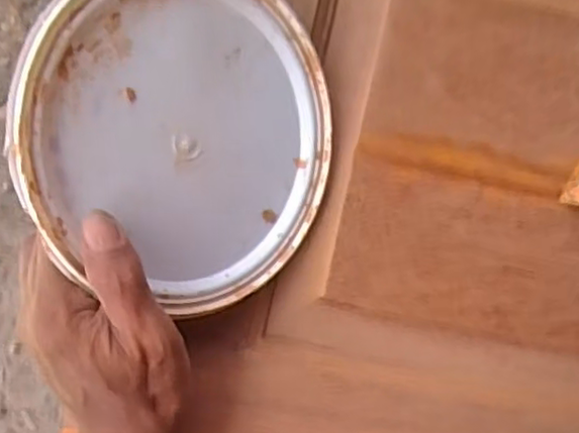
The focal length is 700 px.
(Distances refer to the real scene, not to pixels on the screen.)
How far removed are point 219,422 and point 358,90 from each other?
0.211 m

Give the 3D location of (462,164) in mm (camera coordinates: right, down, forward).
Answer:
(100, -30, 419)

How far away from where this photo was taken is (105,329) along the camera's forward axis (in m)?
0.324

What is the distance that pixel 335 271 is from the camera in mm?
416

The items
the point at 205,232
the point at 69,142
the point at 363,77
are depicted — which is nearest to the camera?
the point at 69,142

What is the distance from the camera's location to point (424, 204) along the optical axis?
1.371 ft

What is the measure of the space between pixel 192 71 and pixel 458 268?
19.3 centimetres

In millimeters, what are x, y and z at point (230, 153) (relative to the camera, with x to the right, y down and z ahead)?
(-32, -33, 381)

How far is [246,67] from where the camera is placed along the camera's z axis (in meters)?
0.379

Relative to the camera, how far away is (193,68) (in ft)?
1.180

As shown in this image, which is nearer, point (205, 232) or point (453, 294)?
point (205, 232)

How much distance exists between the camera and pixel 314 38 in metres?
0.409

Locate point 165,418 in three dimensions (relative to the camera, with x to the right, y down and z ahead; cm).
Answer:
(-6.3, 10.3, 34.3)

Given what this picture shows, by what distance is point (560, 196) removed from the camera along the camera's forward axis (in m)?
0.419

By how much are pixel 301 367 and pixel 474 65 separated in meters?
0.203

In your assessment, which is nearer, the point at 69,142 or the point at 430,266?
the point at 69,142

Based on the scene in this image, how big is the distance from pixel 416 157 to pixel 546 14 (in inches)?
4.30

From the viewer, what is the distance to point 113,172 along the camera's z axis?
1.116 feet

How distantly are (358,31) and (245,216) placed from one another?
0.125m

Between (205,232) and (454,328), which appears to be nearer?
(205,232)

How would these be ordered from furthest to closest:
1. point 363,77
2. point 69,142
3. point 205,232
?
point 363,77, point 205,232, point 69,142

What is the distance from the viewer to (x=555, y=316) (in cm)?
43.1

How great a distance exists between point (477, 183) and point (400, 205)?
0.154ft
